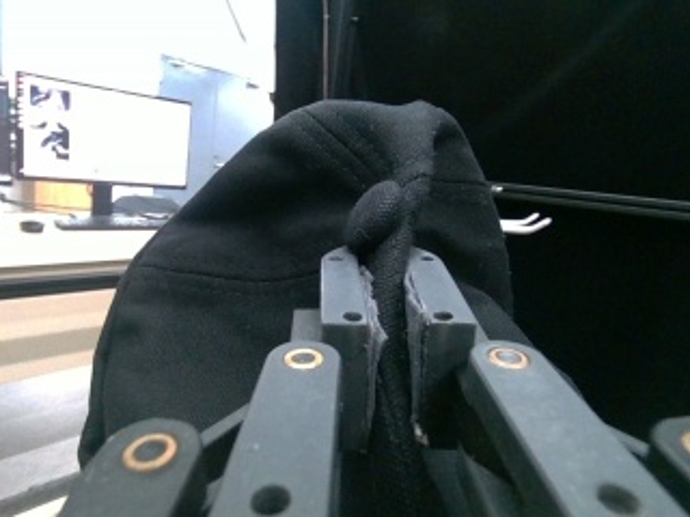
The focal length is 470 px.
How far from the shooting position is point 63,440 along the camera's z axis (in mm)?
1560

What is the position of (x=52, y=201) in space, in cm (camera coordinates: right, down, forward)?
(-113.3, -22.1, 176.3)

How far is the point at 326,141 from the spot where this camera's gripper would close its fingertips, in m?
0.064

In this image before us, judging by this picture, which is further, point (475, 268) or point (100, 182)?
point (100, 182)

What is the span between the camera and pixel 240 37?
4757 mm

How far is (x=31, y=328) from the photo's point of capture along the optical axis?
1327 millimetres

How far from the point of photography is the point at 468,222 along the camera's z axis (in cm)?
16.5

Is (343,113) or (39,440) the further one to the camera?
(39,440)

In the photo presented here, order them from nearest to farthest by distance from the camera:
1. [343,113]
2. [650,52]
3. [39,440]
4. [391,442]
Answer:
1. [391,442]
2. [343,113]
3. [650,52]
4. [39,440]

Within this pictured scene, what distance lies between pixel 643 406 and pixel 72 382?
204.1 cm

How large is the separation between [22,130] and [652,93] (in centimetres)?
181.2

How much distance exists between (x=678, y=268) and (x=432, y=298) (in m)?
1.183

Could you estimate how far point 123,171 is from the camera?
175.3 cm

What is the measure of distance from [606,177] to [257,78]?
4.534 metres

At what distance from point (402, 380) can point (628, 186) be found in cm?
119.0

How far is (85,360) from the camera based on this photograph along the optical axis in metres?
1.471

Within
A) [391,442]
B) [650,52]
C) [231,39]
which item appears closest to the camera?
[391,442]

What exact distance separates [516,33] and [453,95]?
0.214 metres

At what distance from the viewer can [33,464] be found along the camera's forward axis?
4.680ft

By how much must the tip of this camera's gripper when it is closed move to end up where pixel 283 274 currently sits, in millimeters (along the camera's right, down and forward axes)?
(-27, 4, 51)

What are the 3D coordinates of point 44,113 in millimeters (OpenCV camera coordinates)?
(-1024, -495, 1544)

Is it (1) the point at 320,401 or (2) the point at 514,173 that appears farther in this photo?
(2) the point at 514,173

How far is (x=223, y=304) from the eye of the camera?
0.161 metres

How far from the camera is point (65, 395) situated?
1.836 meters

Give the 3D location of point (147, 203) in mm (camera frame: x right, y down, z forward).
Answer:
(-895, -249, 2085)

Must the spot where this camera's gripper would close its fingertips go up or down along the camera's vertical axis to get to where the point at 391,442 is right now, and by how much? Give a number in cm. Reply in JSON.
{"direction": "down", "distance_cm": 3.4}

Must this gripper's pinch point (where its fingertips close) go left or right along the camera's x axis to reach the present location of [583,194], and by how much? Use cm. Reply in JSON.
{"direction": "right", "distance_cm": 56.3}
